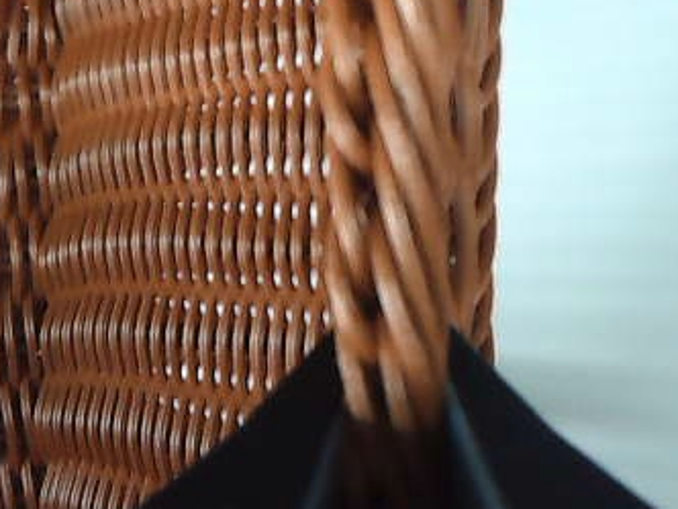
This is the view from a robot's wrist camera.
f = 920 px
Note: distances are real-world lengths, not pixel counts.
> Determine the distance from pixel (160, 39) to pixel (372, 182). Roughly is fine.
about 5 inches
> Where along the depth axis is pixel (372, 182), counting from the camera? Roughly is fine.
about 4 inches
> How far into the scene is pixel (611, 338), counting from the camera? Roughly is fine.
about 11 inches
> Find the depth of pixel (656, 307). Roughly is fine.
about 11 inches
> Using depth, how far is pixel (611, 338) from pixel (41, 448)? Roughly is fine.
about 7 inches
